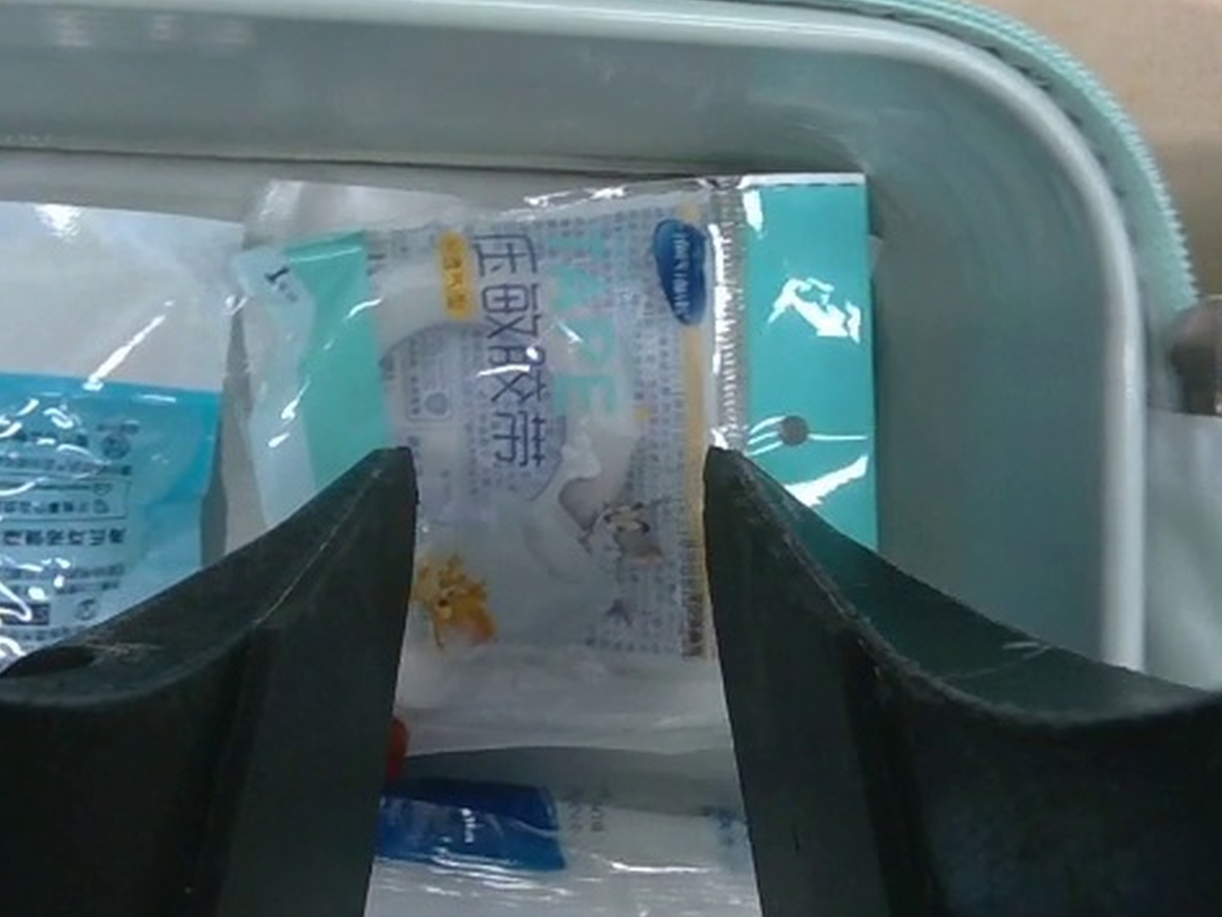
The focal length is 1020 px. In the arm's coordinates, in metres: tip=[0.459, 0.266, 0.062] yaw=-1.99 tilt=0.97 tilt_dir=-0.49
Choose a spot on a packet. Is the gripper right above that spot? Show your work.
Packet: pixel (556, 350)
Where the gripper would land: (556, 473)
Gap right in the picture: about -0.001 m
Gap up in the picture: about 0.018 m
Picture right, in the arm's axes = (cos(yaw), sin(yaw)) = (cos(-1.99), sin(-1.99)) = (-0.407, -0.913)
Picture up, in the arm's axes = (-sin(yaw), cos(yaw)) = (0.913, -0.407)
Move = gap right * picture right + gap up * picture up = -0.001 * (-0.407, -0.913) + 0.018 * (0.913, -0.407) = (0.017, -0.006) m
New position = tip + move = (0.459, 0.266) + (0.017, -0.006) = (0.476, 0.260) m
Length of the move = sqrt(0.017^2 + (-0.006)^2) = 0.018 m
Lined up (within 0.02 m)? 0.018 < 0.02, so yes
